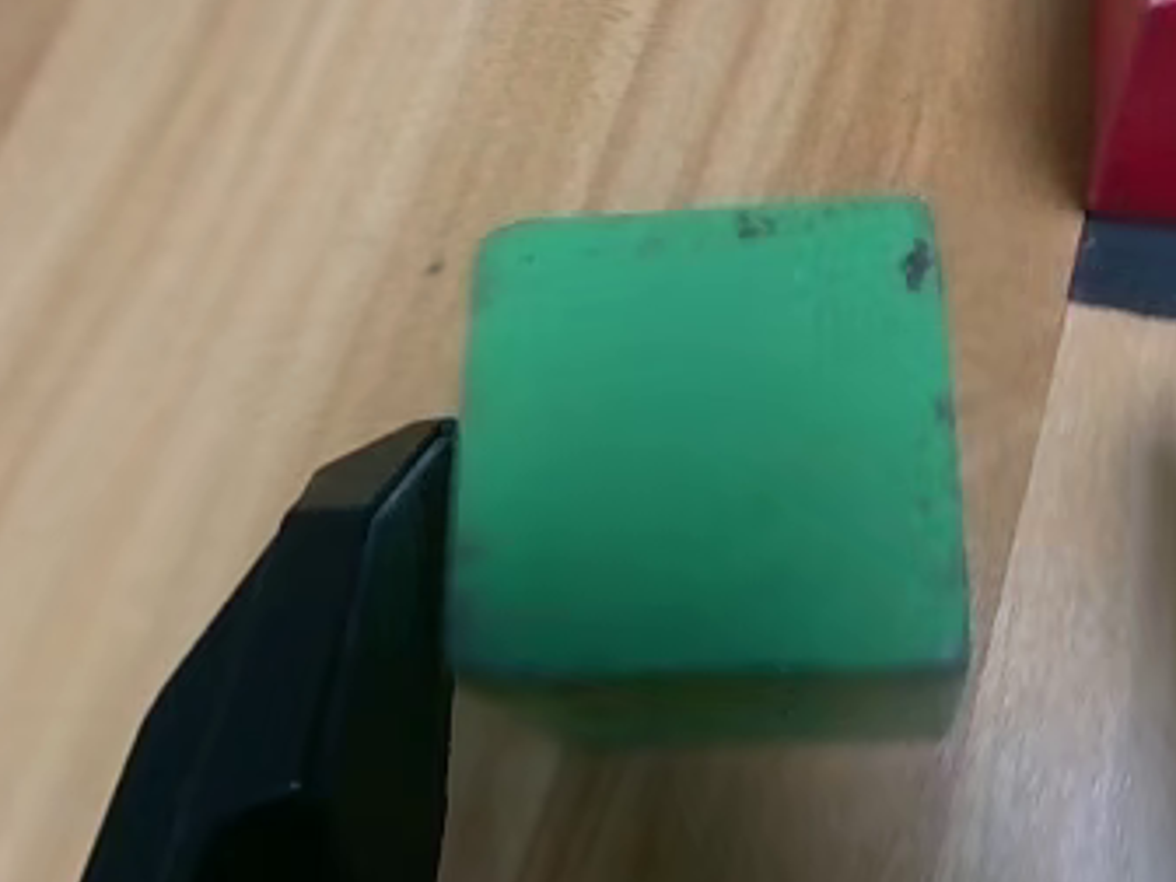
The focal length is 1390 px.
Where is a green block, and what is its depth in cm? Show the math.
Position in the image: (712, 456)
Edges: (452, 478), (956, 466)
Apparent size = √((956 − 452)² + (478 − 466)²) = 504 px
Actual size ≈ 4.1 cm
Depth = focal length × actual size / apparent size = 1390 × 4.1 / 504 = 11.3 cm
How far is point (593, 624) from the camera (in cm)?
10.9
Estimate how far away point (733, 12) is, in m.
0.177
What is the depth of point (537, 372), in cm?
11.7
